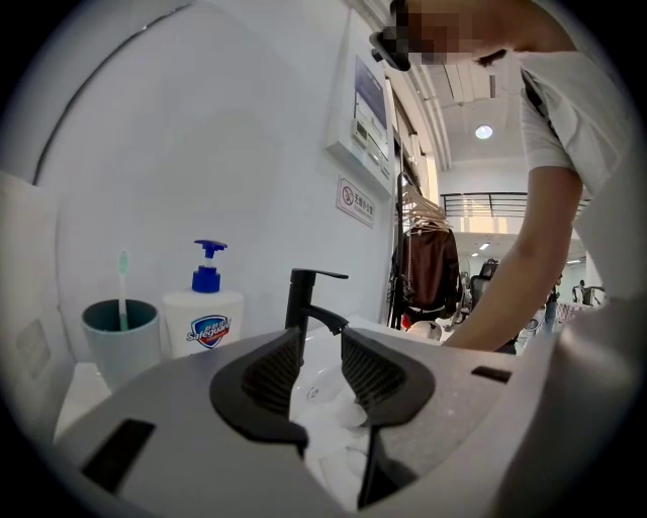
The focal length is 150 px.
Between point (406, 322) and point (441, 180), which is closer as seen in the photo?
point (406, 322)

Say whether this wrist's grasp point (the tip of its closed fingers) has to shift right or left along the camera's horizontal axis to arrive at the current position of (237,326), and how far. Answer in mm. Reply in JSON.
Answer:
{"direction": "left", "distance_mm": 109}

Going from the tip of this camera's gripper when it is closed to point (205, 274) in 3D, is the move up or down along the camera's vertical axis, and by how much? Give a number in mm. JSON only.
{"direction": "up", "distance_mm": 32}

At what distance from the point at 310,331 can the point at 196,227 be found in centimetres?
34.7

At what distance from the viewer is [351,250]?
0.53 m

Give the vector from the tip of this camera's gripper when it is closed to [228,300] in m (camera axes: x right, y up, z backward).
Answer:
(-0.112, 0.001, -0.044)

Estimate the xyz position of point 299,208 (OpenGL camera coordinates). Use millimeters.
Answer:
(-51, 113, -363)

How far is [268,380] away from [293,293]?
0.573ft

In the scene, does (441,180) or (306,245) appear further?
(441,180)

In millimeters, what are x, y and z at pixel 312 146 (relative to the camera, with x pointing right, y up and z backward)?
(-21, 307, -376)

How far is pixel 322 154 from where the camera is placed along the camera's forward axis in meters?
0.41

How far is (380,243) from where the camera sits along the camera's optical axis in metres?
0.68

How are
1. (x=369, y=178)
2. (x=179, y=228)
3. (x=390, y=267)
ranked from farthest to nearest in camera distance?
(x=390, y=267) → (x=369, y=178) → (x=179, y=228)

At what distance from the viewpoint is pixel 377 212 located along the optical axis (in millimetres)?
660

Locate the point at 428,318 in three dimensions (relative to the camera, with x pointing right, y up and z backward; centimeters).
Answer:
(106.4, -62.9, -125.8)

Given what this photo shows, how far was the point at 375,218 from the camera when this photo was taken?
65.1 cm

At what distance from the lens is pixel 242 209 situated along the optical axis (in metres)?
0.26

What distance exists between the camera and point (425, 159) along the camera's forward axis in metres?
3.65

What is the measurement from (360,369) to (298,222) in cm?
32.8

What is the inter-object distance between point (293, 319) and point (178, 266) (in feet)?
0.68

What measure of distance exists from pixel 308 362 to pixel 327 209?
384 millimetres

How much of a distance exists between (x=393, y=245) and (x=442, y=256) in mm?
625

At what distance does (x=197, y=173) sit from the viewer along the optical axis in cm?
19.7

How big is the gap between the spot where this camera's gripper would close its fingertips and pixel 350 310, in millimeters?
462

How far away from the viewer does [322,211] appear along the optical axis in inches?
16.53

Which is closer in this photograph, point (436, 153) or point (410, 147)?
point (410, 147)

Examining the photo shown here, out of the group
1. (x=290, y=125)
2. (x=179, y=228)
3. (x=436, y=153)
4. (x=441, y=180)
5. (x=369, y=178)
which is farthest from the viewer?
(x=441, y=180)
